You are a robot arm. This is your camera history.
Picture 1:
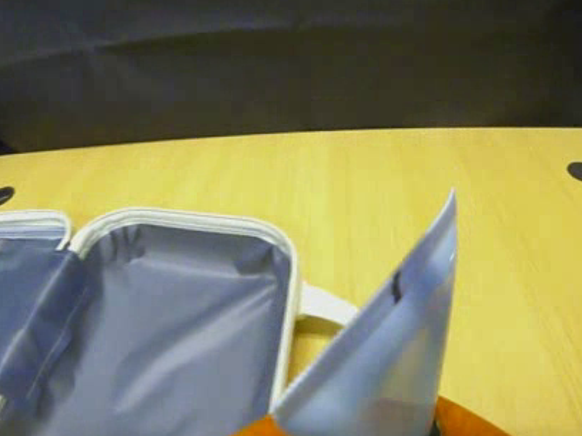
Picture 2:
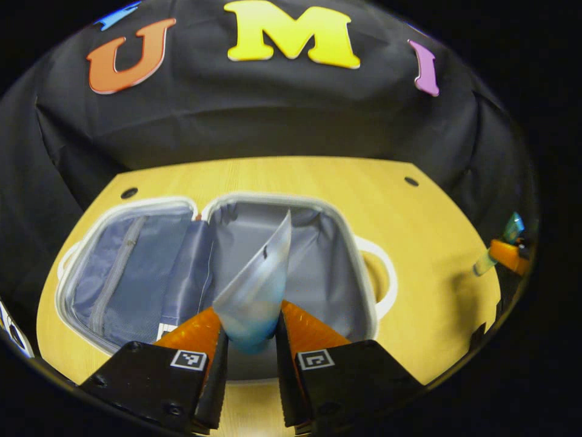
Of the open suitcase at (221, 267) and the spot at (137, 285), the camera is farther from the open suitcase at (221, 267).
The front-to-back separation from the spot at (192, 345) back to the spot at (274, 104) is 323 mm.
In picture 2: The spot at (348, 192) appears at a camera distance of 430 mm.
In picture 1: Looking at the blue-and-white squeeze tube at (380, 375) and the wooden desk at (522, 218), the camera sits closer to the blue-and-white squeeze tube.
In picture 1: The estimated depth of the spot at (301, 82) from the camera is 561 mm.
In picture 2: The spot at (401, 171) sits 551 mm from the camera.
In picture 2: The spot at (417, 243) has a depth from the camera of 327 mm.
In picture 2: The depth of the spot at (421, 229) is 362 mm.
